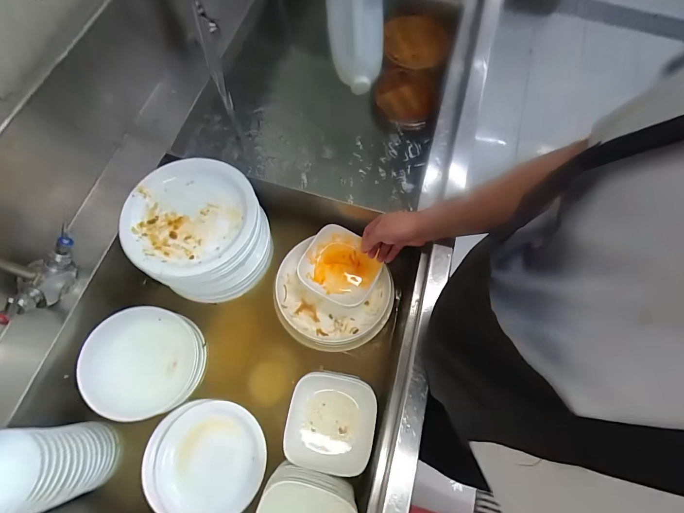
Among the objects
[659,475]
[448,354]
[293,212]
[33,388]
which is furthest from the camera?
[293,212]

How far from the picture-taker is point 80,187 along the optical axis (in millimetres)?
626

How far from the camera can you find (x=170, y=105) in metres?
0.704

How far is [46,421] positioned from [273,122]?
27.86 inches

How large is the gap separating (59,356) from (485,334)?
670mm

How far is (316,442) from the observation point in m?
0.583

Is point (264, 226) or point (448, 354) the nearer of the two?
point (448, 354)

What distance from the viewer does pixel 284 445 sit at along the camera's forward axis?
57.7 centimetres

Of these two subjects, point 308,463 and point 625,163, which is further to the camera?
point 308,463

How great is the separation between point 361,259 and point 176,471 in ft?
1.686

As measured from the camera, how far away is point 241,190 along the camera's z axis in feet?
2.044

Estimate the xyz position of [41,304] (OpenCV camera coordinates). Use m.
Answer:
(-0.473, 0.076, 0.528)

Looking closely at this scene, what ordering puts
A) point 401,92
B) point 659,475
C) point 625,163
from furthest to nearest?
1. point 401,92
2. point 625,163
3. point 659,475

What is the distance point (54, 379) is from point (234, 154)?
519 millimetres

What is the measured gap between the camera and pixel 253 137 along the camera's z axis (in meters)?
0.744

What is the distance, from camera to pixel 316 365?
2.290ft

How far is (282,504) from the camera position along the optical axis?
511 mm

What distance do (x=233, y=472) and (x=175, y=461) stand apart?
106mm

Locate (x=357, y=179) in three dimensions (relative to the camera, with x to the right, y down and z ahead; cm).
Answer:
(3.4, -17.3, 75.3)

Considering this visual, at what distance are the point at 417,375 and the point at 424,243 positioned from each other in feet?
0.723

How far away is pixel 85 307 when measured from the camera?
62.3 centimetres

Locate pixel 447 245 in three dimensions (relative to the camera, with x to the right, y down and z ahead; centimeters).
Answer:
(17.9, -1.9, 57.2)
